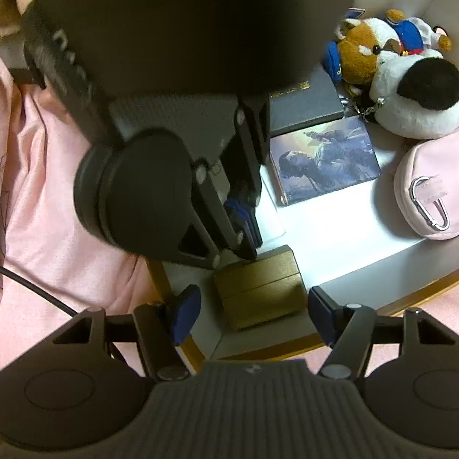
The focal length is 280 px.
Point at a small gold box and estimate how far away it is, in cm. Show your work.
Position in the image: (262, 290)
Edges: (252, 262), (272, 319)
Apparent span = √((272 − 252)² + (319 − 262)²) = 60 px
Physical span ≈ 4.4 cm
Depth = focal length × physical span ÷ apparent span = 280 × 4.4 ÷ 60 = 20.5 cm
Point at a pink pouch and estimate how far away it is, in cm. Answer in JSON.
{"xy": [456, 181], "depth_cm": 18.1}
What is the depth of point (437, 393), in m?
0.041
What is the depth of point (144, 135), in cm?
7.2
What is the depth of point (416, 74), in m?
0.142
